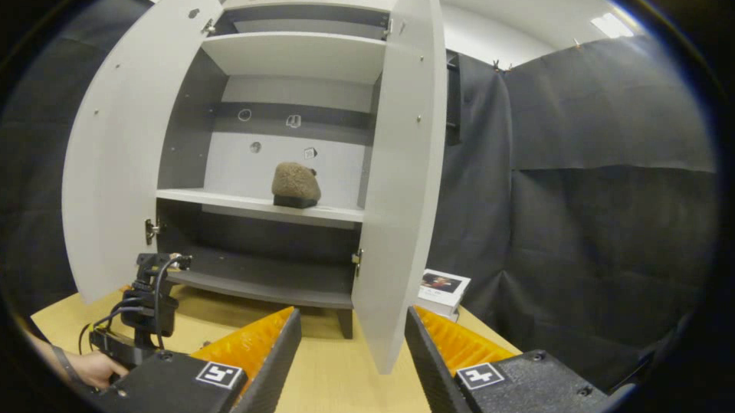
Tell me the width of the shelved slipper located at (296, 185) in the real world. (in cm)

Around 8 cm

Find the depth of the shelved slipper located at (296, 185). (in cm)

Around 40 cm

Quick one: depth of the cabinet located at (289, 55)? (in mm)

Around 505 mm

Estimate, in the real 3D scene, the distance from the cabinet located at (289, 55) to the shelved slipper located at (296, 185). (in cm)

Around 44 cm

